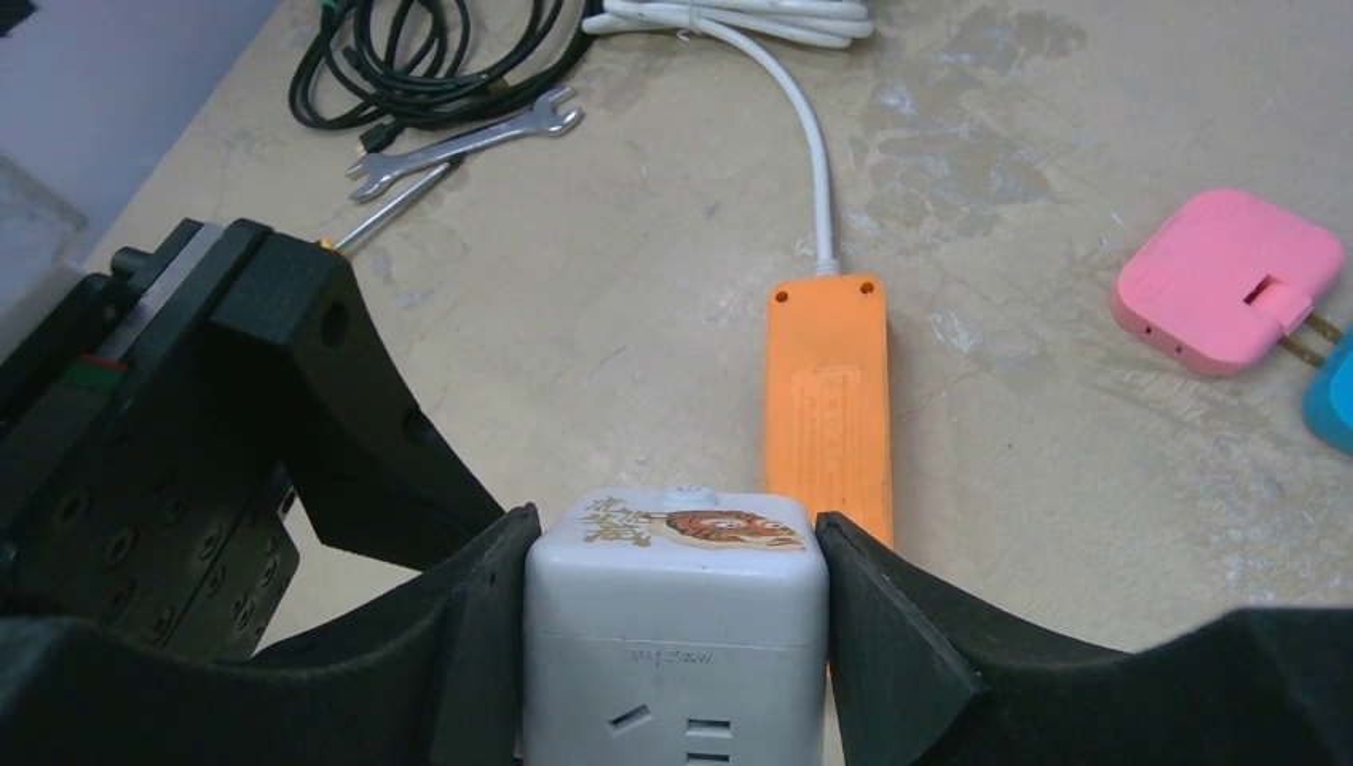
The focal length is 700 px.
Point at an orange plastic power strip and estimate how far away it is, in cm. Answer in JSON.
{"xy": [828, 442], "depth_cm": 27.2}
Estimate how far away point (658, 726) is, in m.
0.121
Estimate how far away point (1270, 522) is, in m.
0.243
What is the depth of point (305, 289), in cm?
10.6
